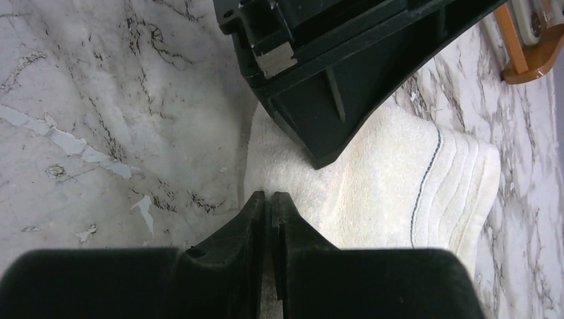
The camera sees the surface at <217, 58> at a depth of 16.0 cm.
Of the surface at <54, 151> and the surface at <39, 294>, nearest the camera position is the surface at <39, 294>.
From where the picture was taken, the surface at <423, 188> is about 22.1 cm away.
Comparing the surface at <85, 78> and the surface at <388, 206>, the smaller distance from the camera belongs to the surface at <85, 78>.
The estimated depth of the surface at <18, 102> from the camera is 11.7 cm.
